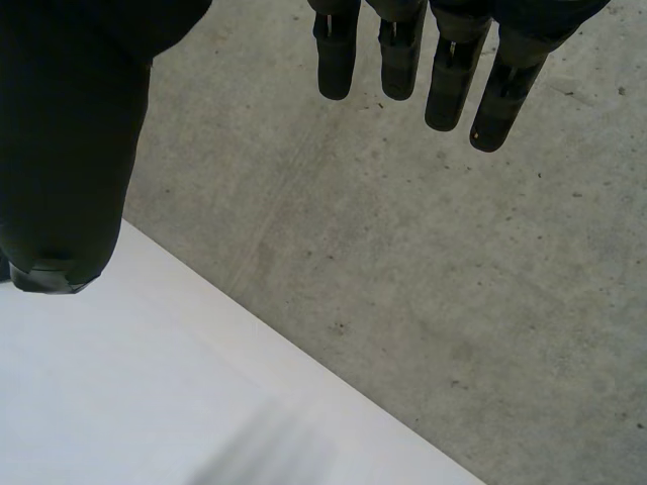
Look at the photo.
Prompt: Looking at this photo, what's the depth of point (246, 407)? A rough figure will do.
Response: 19 in

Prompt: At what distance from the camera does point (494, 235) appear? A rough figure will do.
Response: 24 in

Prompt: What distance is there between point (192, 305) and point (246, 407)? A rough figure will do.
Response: 8 in

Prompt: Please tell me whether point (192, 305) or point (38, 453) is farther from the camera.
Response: point (192, 305)

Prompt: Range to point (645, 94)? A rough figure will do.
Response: 21 in

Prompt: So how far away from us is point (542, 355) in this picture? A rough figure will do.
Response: 23 in

